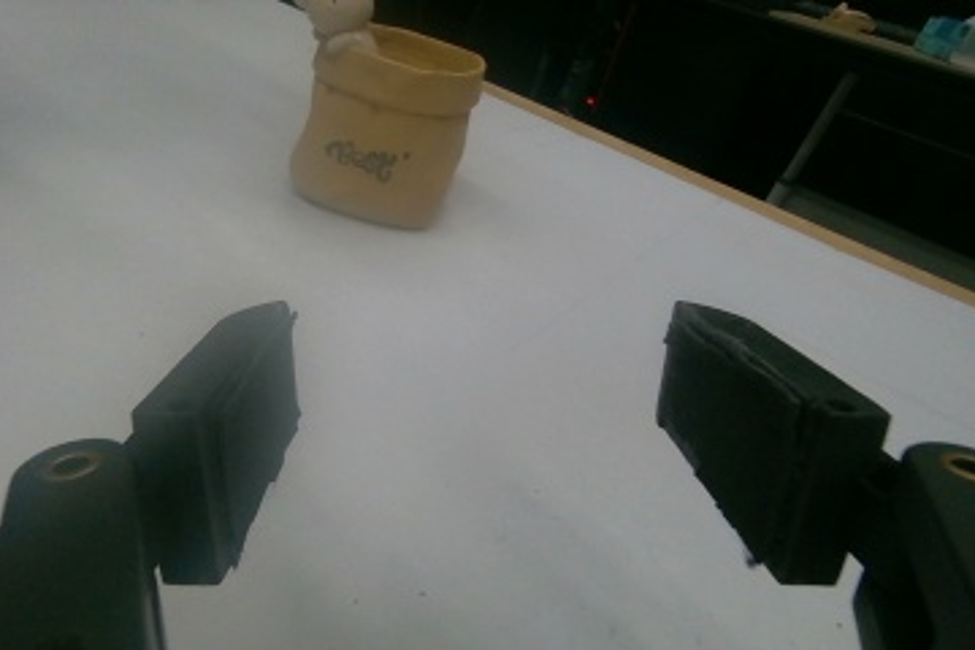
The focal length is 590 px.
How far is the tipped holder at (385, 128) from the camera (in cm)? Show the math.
Physical size: about 7.1 cm
Edges: (312, 103), (463, 148)
Size in the image = sqrt((463 - 312)^2 + (148 - 103)^2) = 158 px
Depth = focal length * physical size / size in the image = 590 * 7.1 / 158 = 26.5 cm
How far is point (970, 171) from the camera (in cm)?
126.6
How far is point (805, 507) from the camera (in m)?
0.069
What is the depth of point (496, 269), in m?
0.279
